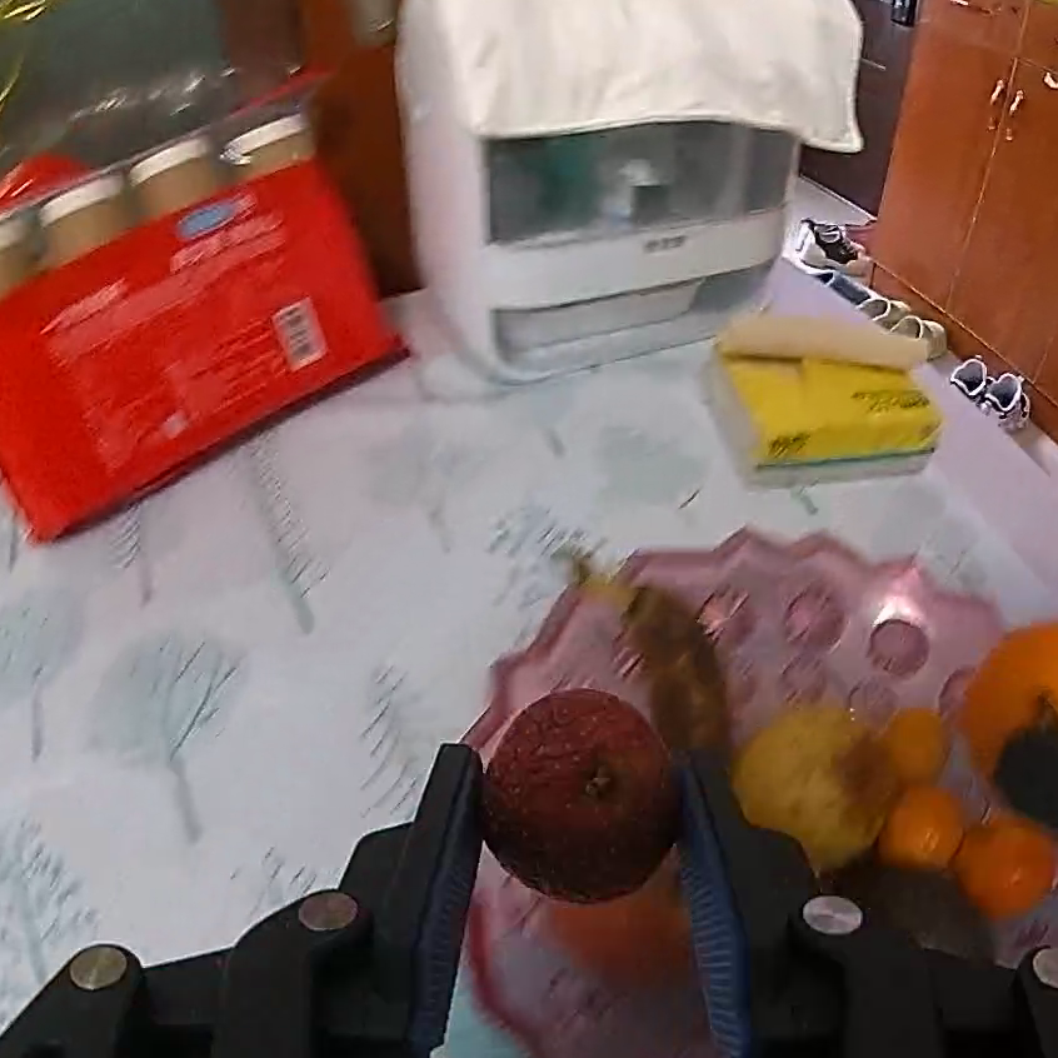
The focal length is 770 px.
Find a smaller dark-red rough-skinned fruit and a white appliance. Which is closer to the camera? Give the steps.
Smaller dark-red rough-skinned fruit: pixel (580, 813), depth ≈ 10.3 cm
White appliance: pixel (602, 175), depth ≈ 43.5 cm
Compare the depths: 10.3 < 43.5
Closer: smaller dark-red rough-skinned fruit
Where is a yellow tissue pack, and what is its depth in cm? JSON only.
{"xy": [809, 418], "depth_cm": 43.3}
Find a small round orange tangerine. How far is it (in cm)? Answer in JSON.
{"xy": [914, 734], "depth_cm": 30.1}
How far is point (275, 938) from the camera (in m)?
0.07
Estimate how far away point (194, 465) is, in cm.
46.9
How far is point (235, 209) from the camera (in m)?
0.40
